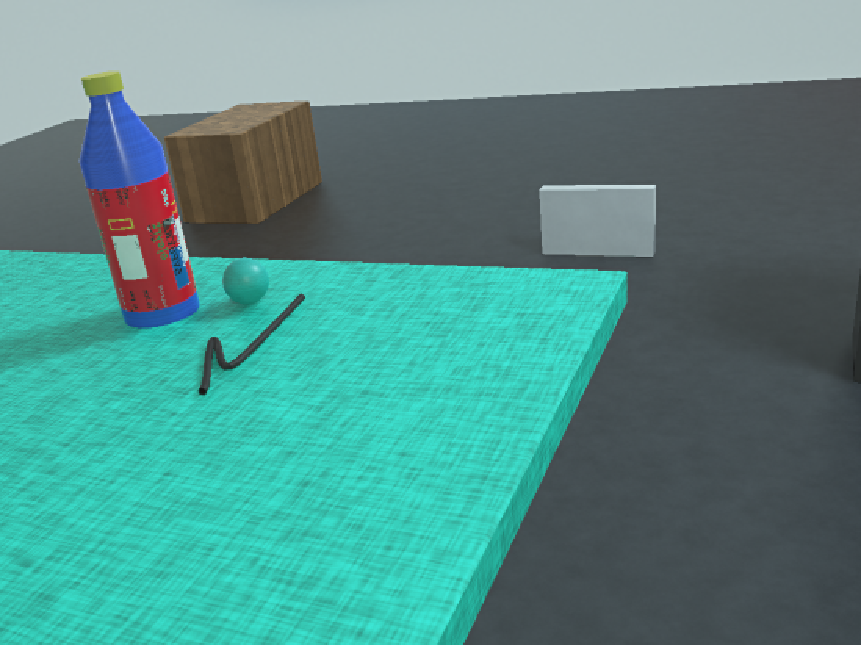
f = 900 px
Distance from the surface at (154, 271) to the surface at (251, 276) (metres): 0.080 m
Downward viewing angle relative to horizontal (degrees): 24°
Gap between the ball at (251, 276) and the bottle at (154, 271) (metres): 0.026 m
